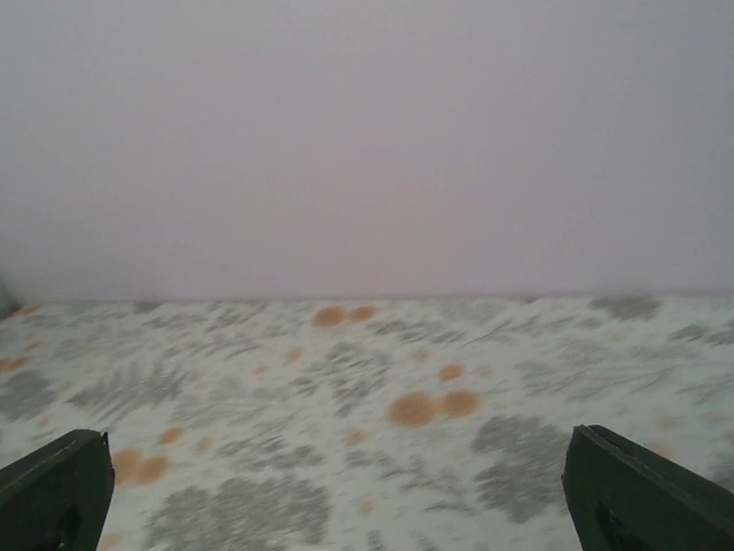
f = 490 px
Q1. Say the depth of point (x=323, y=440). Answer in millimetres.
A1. 416mm.

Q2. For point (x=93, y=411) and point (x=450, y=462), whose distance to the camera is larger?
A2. Point (x=93, y=411).

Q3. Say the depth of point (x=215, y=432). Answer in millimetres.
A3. 453mm.

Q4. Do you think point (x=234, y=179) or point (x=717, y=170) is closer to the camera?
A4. Point (x=717, y=170).

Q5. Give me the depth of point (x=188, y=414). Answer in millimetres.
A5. 482mm.

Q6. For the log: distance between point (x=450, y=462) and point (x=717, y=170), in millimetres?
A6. 311mm.

